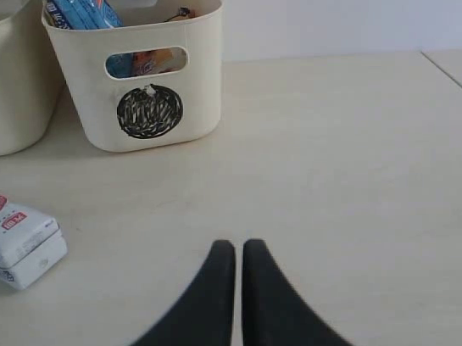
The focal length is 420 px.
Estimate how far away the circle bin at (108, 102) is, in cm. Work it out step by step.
Actual span ≈ 15.9 cm
Opposite edges: (59, 61), (221, 61)
Apparent span = 221 − 59 = 162 px
Distance = focal length × actual span / apparent span = 420 × 15.9 / 162 = 41.2 cm
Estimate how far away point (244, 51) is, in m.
0.659
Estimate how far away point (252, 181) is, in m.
0.425
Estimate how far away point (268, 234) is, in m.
0.367
